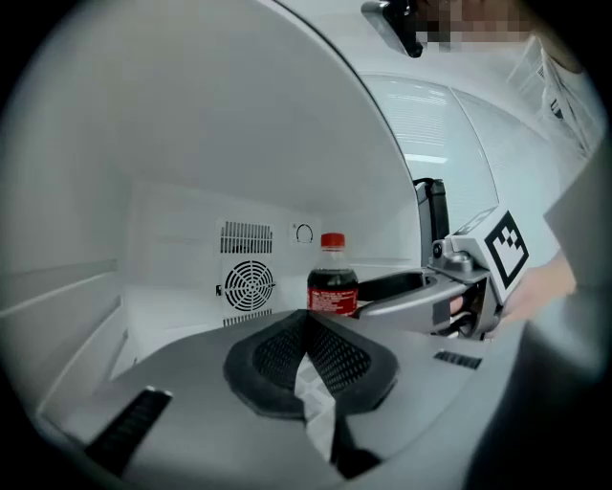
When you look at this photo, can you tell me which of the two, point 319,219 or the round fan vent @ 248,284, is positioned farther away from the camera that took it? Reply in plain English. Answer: Looking at point 319,219 and the round fan vent @ 248,284, the one further back is point 319,219.
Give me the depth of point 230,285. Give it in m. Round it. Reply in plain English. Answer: Seen from the camera, point 230,285 lies at a depth of 0.21 meters.
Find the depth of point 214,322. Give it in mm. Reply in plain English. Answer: The camera is separated from point 214,322 by 188 millimeters.
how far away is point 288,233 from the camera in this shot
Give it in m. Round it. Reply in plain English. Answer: The range from the camera to point 288,233 is 0.29 meters.
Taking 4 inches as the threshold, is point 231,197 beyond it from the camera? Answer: yes
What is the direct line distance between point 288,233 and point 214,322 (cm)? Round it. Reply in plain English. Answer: The straight-line distance between point 288,233 and point 214,322 is 21 centimeters.
